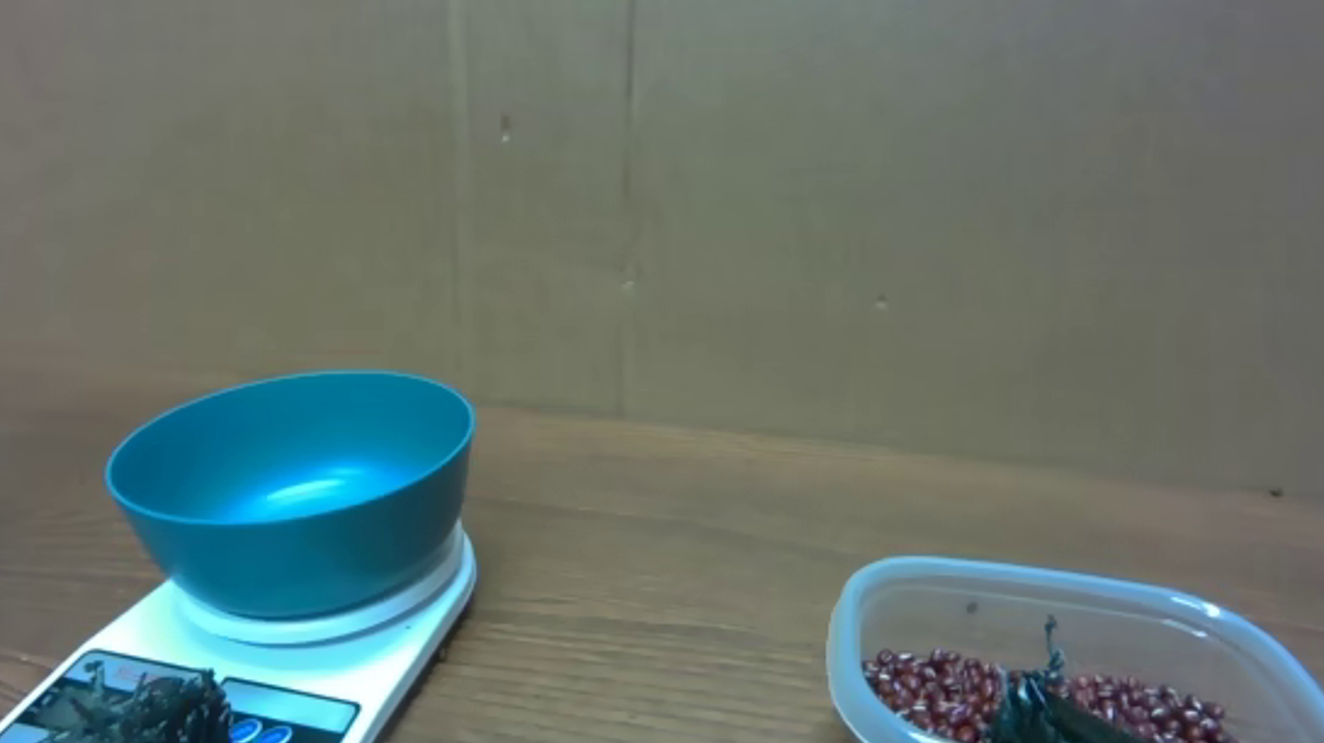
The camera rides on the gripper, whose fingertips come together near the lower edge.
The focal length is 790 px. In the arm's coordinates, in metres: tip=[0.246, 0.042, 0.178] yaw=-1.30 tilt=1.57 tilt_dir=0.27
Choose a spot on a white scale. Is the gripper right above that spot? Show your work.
White scale: at (377, 688)
Spot straight below the gripper: below the picture
Gap right in the picture: about -0.099 m
Gap up in the picture: about 0.187 m
Picture right, in the arm's axes = (cos(yaw), sin(yaw)) = (cos(-1.30), sin(-1.30)) = (0.267, -0.964)
Picture up, in the arm's axes = (-sin(yaw), cos(yaw)) = (0.964, 0.267)
Move = gap right * picture right + gap up * picture up = -0.099 * (0.267, -0.964) + 0.187 * (0.964, 0.267) = (0.154, 0.145) m
Target = tip + move = (0.246, 0.042) + (0.154, 0.145) = (0.400, 0.187) m
Length of the move = sqrt(0.154^2 + 0.145^2) = 0.212 m
Lined up (within 0.02 m)? 0.212 >= 0.02, so no
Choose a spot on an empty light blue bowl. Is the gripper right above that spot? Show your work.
Empty light blue bowl: at (295, 486)
Spot straight below the gripper: below the picture
Gap right in the picture: about -0.181 m
Gap up in the picture: about 0.321 m
Picture right, in the arm's axes = (cos(yaw), sin(yaw)) = (cos(-1.30), sin(-1.30)) = (0.267, -0.964)
Picture up, in the arm's axes = (-sin(yaw), cos(yaw)) = (0.964, 0.267)
Move = gap right * picture right + gap up * picture up = -0.181 * (0.267, -0.964) + 0.321 * (0.964, 0.267) = (0.261, 0.260) m
Target = tip + move = (0.246, 0.042) + (0.261, 0.260) = (0.507, 0.302) m
Length of the move = sqrt(0.261^2 + 0.260^2) = 0.368 m
Lined up (within 0.02 m)? 0.368 >= 0.02, so no
